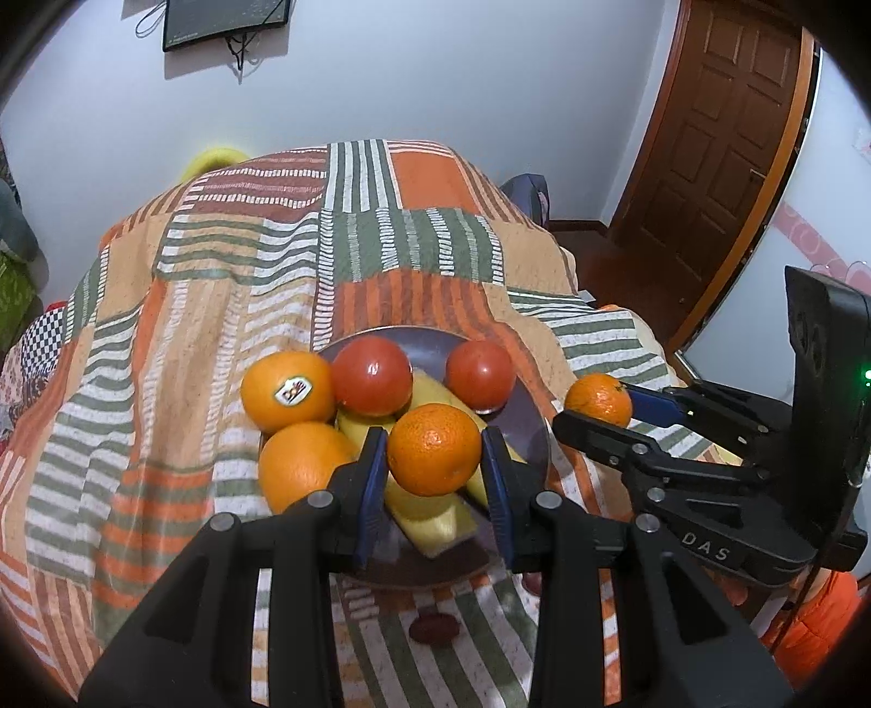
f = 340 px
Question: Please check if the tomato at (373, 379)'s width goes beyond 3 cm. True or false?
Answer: True.

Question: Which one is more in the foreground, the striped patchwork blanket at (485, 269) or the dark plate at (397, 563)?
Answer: dark plate

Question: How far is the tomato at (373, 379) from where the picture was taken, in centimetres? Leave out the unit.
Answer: 17.9

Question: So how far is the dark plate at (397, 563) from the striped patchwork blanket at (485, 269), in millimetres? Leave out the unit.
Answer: 317

